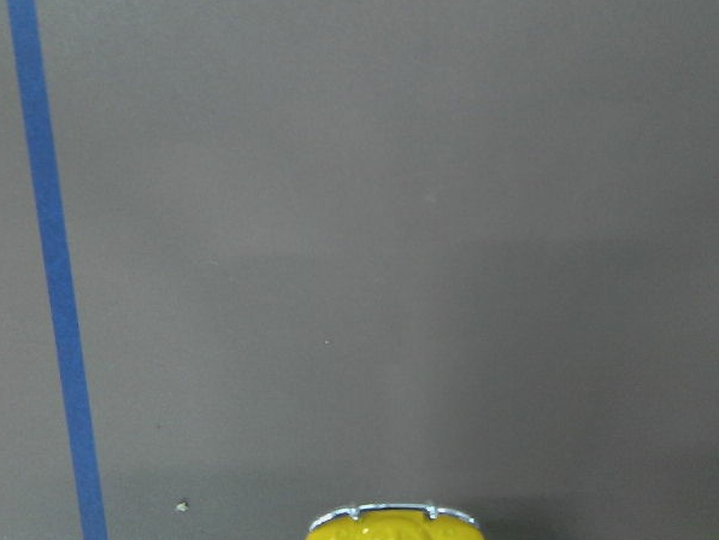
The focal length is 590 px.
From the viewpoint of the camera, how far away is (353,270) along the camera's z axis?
0.213 m

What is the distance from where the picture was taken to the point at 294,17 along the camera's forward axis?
20.5 cm

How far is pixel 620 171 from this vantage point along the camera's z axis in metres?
0.192

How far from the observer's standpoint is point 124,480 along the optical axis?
0.787ft

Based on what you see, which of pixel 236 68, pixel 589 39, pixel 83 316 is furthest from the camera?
pixel 83 316

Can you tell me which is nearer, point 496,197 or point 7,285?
point 496,197

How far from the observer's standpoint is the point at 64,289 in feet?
0.765

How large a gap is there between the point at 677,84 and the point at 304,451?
18.5 cm

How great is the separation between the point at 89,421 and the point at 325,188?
0.132 meters

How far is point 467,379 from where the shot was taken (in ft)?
0.691

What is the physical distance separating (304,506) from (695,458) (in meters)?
0.146

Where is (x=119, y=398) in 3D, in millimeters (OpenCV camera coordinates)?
(-93, 50, 235)

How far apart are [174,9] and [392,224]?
107 mm

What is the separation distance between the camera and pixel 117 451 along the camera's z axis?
23.9cm

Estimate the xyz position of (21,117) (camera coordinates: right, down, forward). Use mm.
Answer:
(-124, -56, 227)

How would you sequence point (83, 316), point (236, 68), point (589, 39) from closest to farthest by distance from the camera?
point (589, 39)
point (236, 68)
point (83, 316)

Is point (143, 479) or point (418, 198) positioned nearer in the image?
point (418, 198)

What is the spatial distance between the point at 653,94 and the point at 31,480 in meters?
0.276

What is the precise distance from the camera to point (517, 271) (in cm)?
20.3

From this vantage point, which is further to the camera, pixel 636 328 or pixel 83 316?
pixel 83 316

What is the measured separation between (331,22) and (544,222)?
100 millimetres

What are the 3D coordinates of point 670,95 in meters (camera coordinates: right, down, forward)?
(0.102, -0.058, 0.187)

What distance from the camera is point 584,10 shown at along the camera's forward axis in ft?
0.616
